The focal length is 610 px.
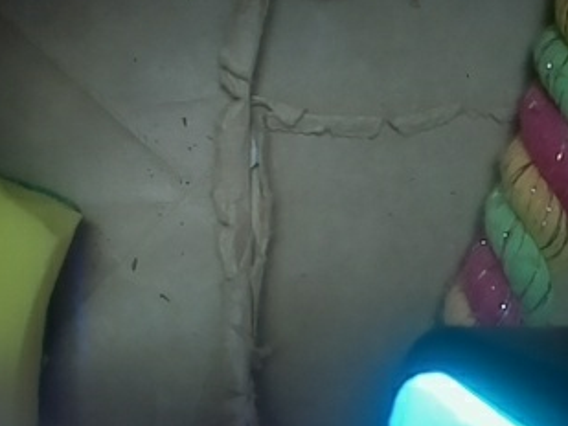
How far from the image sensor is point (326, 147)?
131mm

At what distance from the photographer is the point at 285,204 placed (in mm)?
131

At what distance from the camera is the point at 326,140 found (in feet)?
0.429

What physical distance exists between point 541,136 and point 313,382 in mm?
68

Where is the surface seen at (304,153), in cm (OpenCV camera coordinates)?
(0.4, -1.2, 13.1)

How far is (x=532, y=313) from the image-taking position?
13.3 centimetres

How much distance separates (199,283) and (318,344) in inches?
1.11

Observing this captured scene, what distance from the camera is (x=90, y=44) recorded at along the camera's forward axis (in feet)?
0.403

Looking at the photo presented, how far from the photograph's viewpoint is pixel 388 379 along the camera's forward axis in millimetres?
137

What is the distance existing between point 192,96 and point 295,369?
6.2 cm

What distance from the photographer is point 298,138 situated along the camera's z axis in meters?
0.130

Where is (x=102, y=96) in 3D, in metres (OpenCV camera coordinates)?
(-0.038, -0.025, 0.124)

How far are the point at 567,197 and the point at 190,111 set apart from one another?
0.076 metres

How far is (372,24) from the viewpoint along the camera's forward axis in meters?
0.130

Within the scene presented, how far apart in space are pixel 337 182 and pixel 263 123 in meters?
0.020

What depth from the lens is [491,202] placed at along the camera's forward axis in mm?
134

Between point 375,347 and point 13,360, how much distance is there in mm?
74

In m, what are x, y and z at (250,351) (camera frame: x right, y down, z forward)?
(-0.007, 0.029, 0.132)
